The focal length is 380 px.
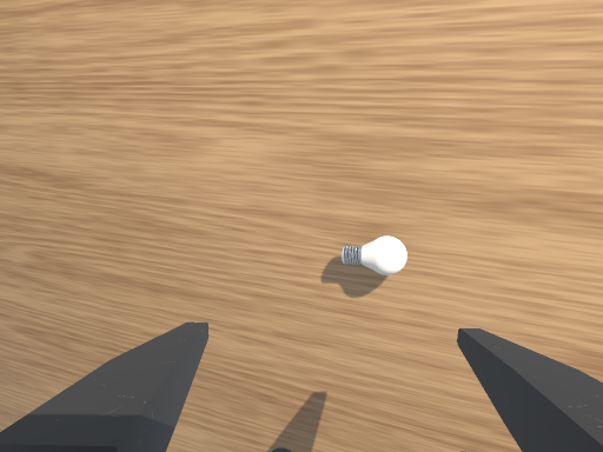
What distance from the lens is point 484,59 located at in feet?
0.604

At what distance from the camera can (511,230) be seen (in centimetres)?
20.8

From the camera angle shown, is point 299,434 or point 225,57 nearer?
point 225,57

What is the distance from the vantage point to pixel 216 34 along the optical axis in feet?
0.729

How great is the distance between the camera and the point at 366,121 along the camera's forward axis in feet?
0.697

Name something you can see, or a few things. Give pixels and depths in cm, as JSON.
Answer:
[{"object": "bulb", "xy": [378, 256], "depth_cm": 21.5}]

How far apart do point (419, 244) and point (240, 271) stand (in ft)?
0.424

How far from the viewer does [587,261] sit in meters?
0.202

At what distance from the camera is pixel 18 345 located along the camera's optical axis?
41.6 centimetres

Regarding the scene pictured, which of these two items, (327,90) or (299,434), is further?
(299,434)

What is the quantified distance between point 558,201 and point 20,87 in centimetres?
36.8

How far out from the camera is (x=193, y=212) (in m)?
0.274

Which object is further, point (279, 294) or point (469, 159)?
point (279, 294)

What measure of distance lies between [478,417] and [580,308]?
0.103 metres

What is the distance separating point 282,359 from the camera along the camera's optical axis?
298 mm

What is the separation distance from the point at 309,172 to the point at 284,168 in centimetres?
1.6

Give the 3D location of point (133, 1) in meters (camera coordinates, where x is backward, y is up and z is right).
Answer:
(-0.231, 0.138, -0.103)

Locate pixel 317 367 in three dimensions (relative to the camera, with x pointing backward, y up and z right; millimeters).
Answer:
(-289, -109, 12)
